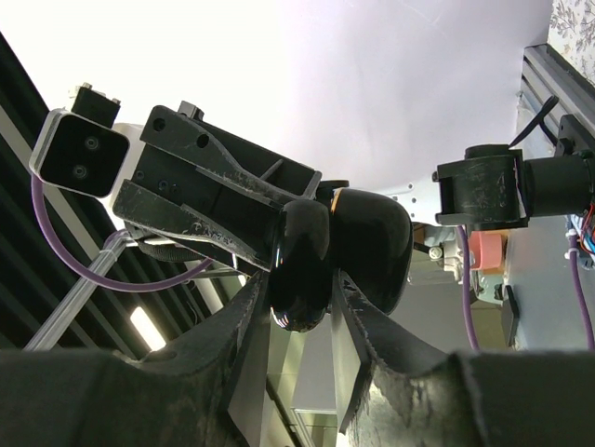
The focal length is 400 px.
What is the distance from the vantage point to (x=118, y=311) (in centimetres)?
261.8

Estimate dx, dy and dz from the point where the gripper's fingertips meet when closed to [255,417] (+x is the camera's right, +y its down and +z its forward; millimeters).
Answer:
(-11, 26, -54)

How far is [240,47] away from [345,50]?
18.0cm

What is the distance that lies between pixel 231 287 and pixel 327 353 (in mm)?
1408

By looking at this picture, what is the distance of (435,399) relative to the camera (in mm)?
39

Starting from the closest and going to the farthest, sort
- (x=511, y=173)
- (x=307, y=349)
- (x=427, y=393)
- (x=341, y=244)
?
(x=427, y=393), (x=341, y=244), (x=511, y=173), (x=307, y=349)

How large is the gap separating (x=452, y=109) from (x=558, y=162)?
0.329 meters

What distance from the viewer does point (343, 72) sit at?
689 millimetres

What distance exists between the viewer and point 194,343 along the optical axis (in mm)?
80

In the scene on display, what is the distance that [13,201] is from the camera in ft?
6.728

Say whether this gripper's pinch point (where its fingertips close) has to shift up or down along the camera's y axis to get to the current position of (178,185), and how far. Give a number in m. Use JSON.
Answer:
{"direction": "up", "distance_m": 0.041}

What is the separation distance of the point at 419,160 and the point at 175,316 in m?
2.828

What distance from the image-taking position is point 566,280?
1.679ft

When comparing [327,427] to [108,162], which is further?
[327,427]

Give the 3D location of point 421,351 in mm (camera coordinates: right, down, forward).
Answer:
(23, 23, 73)

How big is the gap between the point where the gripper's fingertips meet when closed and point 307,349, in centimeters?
253.8

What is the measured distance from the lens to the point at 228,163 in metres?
0.183

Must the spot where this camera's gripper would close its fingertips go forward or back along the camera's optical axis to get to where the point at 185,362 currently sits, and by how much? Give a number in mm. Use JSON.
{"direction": "back", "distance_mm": 83}

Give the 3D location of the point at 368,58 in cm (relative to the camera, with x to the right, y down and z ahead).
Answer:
(11.8, -27.4, 66.8)

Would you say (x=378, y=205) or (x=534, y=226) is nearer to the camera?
(x=378, y=205)

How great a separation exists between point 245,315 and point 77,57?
2.735ft

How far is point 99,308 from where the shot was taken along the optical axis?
247.8 centimetres

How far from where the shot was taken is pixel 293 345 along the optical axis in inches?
154.89

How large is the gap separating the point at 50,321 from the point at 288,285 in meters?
0.880

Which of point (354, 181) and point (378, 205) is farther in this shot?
point (354, 181)

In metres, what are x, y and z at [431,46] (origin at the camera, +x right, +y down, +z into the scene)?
(0.215, -0.283, 0.640)

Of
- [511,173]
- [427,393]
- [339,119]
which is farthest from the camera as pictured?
[339,119]
